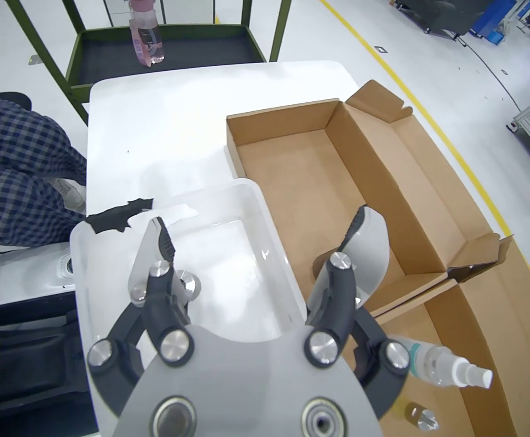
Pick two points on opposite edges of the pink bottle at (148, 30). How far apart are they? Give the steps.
Actual span ~ 7.1 cm
Edge pixels: (138, 32), (159, 28)
Span in pixels = sqrt((159 - 138)**2 + (32 - 28)**2) = 21 px
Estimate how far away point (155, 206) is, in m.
0.212
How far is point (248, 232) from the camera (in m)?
0.303
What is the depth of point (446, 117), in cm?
154.7
